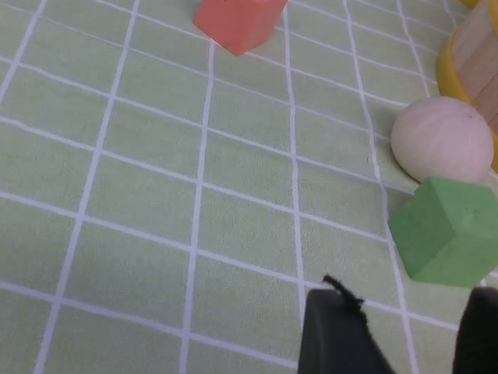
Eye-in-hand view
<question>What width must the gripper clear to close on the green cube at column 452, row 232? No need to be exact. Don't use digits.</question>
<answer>Two inches</answer>
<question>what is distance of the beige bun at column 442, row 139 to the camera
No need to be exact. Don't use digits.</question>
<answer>Thirteen inches</answer>
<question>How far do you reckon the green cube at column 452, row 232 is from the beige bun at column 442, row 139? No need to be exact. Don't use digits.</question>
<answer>Three inches</answer>
